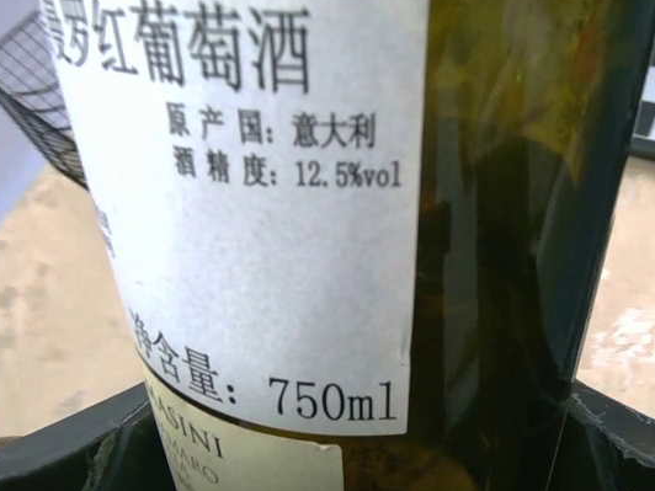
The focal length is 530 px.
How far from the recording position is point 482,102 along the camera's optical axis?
0.046 m

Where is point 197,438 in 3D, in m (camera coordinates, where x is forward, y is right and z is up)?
(0.067, -0.016, -0.024)

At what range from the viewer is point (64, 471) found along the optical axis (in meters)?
0.074

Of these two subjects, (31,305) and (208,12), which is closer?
(208,12)

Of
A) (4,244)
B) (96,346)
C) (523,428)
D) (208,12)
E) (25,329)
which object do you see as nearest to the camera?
(208,12)

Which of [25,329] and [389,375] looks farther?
[25,329]

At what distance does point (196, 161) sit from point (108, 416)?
6.5 cm

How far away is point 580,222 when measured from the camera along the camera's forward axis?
0.058 meters

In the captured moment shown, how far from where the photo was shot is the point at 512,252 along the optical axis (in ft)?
0.179

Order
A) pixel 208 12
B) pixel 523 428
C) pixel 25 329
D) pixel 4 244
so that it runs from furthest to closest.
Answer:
pixel 4 244 > pixel 25 329 > pixel 523 428 > pixel 208 12

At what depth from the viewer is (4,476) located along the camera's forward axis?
0.217 feet

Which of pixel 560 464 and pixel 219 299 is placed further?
pixel 560 464

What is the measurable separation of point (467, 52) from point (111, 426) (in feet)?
0.264

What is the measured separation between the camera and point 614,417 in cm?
8.4

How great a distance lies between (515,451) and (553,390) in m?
0.010

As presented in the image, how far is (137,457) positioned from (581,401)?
0.257 ft

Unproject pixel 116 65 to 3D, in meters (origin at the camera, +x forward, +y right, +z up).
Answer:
(0.047, -0.017, 0.015)

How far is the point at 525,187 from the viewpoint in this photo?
0.169 ft

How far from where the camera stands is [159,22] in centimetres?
4.3

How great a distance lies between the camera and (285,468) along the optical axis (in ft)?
0.207

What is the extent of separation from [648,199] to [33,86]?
0.676 metres

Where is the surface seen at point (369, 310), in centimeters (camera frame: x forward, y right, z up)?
(5.3, 0.4, -0.7)
